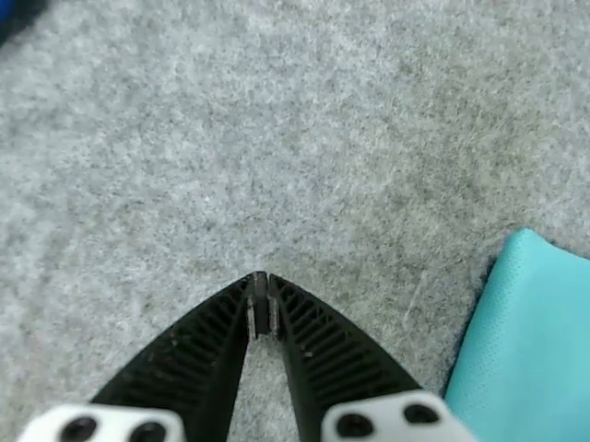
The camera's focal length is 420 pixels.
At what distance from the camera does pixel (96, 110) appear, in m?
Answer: 0.128 m
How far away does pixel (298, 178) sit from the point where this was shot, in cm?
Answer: 13.7 cm
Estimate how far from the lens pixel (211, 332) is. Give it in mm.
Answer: 99 mm
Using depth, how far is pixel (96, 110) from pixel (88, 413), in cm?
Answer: 8.9 cm
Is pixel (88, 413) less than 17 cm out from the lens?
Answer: yes
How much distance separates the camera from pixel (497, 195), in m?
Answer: 0.147 m
